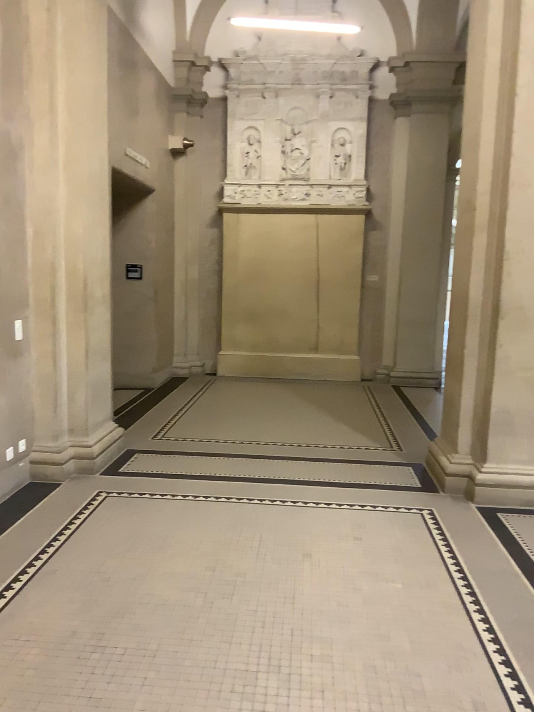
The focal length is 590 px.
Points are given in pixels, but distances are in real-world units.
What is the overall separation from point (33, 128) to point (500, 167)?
3311 mm

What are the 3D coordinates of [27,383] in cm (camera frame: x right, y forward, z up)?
(-180, 448, -27)

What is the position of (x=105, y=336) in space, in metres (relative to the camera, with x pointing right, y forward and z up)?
(-1.31, 4.85, 0.10)

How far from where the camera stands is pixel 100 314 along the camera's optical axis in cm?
477

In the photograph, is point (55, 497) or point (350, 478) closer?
point (55, 497)

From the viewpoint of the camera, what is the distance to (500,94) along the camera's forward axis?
159 inches

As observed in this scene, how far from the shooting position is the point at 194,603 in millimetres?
2879

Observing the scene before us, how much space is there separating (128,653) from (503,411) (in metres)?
3.01

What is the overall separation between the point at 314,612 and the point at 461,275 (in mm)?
2657

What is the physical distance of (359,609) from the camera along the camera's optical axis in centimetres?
288

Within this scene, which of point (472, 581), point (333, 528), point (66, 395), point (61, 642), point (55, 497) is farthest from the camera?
point (66, 395)

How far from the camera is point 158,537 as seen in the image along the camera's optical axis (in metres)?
3.57

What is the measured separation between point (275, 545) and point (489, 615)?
1229 mm

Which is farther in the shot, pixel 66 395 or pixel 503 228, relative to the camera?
pixel 66 395

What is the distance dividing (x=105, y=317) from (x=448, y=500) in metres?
3.01

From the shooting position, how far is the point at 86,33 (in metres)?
4.54

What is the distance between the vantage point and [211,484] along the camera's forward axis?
4.48 m

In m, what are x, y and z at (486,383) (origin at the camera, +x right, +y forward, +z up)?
(1.61, 4.30, -0.26)

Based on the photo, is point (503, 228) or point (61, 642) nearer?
point (61, 642)

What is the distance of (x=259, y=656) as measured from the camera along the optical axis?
2.51 meters

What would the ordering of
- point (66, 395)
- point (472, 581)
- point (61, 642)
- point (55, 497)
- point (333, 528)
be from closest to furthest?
1. point (61, 642)
2. point (472, 581)
3. point (333, 528)
4. point (55, 497)
5. point (66, 395)

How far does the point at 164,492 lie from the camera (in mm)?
4289

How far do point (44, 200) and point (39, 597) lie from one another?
2788 mm
